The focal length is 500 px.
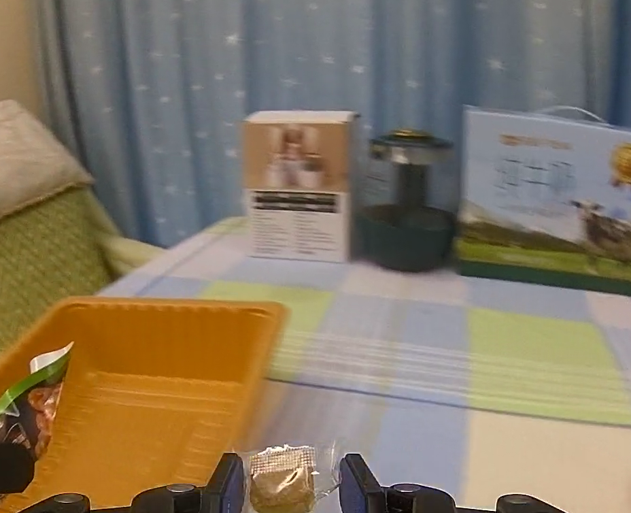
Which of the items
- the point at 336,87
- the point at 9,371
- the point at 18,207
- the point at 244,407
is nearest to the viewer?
the point at 244,407

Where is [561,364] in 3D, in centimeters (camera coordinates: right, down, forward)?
(22.6, 9.0, 42.0)

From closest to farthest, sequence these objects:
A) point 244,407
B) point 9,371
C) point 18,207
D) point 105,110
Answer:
point 244,407 → point 9,371 → point 18,207 → point 105,110

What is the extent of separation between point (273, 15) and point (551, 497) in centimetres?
98.3

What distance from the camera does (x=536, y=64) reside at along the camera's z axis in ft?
2.175

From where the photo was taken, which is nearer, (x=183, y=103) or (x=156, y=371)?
(x=156, y=371)

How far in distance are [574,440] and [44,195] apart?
1.205m

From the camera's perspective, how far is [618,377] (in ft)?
1.304

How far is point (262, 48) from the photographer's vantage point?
3.333ft

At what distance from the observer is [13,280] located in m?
1.043

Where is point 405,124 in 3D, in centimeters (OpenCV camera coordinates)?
(16.2, -24.0, 89.3)

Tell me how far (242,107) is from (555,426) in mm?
924

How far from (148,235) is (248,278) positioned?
0.921m

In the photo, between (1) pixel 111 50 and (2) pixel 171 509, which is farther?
(1) pixel 111 50

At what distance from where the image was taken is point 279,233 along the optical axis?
2.160 feet

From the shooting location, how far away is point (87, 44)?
50.27 inches

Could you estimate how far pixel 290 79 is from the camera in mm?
1000

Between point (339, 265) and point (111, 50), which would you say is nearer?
point (339, 265)

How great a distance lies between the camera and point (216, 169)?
1.215 meters

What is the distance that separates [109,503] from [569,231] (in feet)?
1.801

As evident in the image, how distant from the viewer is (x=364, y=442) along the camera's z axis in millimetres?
339

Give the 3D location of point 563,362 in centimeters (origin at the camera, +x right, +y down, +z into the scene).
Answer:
(22.9, 8.9, 42.3)

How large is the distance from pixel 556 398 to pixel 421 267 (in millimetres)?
268
